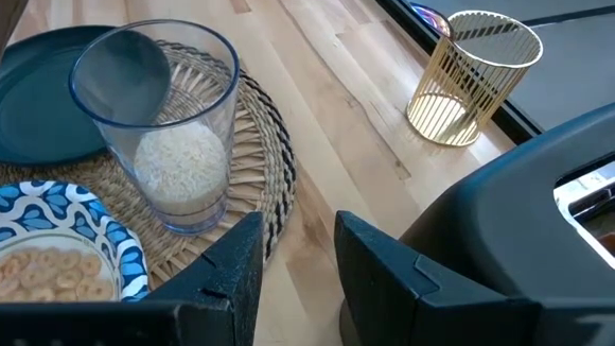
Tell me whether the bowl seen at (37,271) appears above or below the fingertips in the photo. The bowl seen at (37,271) appears below the fingertips in the photo.
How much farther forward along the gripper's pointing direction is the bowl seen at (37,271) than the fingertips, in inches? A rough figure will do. 5 in along the approach axis.
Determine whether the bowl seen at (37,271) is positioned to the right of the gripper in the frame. no
